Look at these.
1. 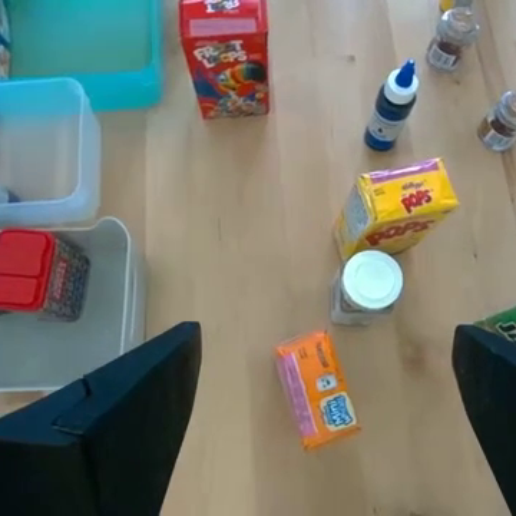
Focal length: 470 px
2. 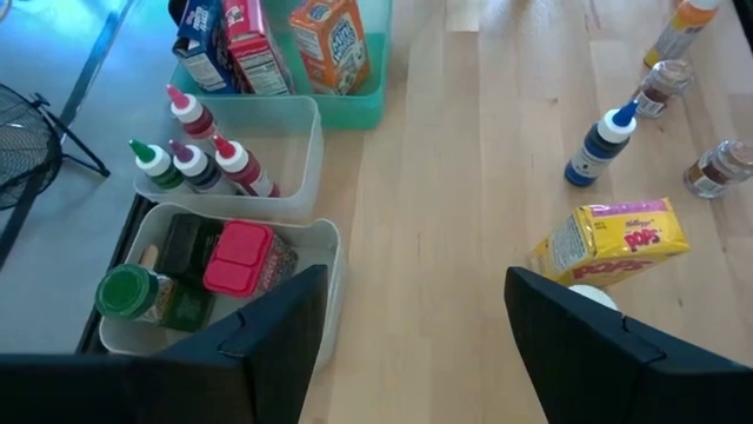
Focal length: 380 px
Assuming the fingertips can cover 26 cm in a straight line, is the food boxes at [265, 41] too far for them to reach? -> Yep.
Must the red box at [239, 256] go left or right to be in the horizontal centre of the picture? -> right
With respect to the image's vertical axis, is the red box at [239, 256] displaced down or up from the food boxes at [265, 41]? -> down
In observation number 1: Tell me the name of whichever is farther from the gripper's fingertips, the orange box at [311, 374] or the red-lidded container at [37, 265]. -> red-lidded container
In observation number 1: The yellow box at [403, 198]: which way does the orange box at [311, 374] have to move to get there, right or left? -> right
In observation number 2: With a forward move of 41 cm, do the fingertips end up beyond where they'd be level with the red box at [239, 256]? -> Yep.
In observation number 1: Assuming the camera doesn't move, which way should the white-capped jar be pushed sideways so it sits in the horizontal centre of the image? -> left
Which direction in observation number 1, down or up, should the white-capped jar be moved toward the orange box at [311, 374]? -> down
